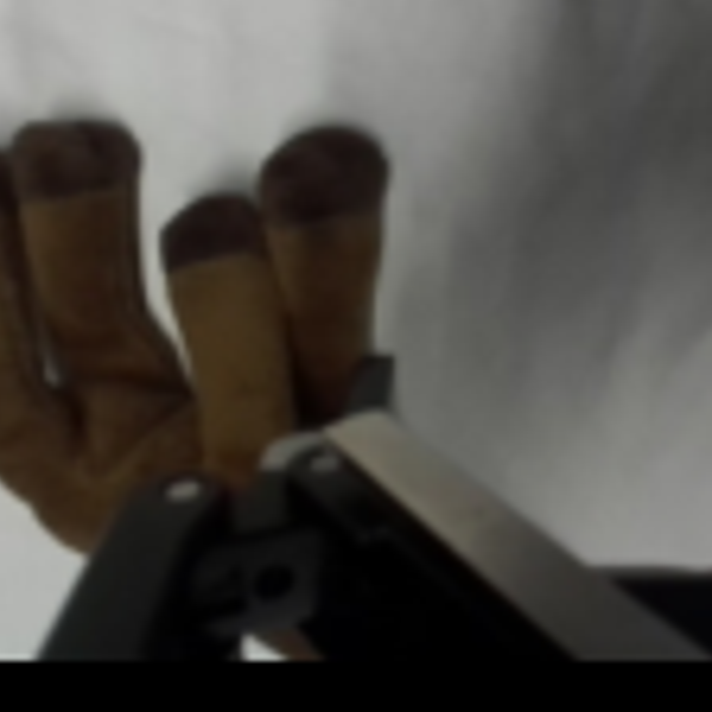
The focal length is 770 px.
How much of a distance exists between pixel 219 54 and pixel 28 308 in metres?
0.088

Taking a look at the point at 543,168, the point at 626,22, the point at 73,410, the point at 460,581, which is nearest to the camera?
the point at 460,581

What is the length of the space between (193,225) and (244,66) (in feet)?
0.151

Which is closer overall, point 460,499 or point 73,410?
point 460,499

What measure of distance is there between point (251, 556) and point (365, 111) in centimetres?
13.8

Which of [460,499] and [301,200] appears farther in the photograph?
[301,200]

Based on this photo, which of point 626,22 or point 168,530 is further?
point 626,22

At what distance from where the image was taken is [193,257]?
20.6 cm

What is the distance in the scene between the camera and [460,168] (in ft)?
0.672

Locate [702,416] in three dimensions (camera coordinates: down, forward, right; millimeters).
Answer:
(18, 218, 101)

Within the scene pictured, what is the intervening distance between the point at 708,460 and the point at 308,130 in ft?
0.499

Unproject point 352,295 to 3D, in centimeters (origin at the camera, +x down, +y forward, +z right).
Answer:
(-1.7, 21.2, -0.1)

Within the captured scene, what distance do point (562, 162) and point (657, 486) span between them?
0.105 m

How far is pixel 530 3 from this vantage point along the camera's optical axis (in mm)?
183

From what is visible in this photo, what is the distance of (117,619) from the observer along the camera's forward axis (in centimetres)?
8.7

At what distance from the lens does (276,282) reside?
209 mm

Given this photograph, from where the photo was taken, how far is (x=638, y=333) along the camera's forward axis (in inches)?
8.37

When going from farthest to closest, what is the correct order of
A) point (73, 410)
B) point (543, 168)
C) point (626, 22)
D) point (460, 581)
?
point (73, 410)
point (543, 168)
point (626, 22)
point (460, 581)

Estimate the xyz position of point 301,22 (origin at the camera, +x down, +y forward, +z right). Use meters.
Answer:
(-0.089, 0.199, -0.014)

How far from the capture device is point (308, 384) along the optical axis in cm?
21.9

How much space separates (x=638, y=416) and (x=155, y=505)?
161mm

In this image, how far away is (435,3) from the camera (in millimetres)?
189

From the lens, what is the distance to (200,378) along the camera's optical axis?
0.685 ft
